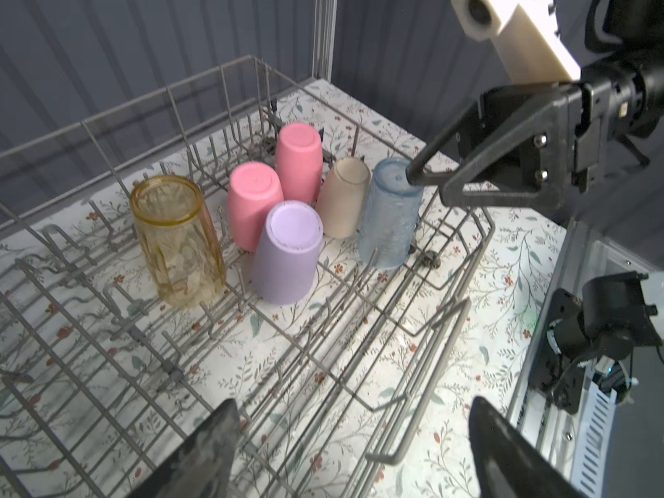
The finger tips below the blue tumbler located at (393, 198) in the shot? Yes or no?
yes
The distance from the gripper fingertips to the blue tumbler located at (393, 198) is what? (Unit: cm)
27.0 cm
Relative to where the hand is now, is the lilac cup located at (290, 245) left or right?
left
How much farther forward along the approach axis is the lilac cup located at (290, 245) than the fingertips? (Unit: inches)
7.8 in
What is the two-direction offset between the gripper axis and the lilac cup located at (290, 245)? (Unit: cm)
left: 6.1 cm / down: 3.5 cm
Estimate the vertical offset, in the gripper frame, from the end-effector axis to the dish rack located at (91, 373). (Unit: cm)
down: 18.8 cm
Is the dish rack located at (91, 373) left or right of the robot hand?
left
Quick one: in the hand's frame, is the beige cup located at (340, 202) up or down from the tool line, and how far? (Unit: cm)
down: 3.2 cm
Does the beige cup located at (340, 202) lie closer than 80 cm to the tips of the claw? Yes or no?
yes
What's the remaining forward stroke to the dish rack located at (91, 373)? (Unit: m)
0.186 m
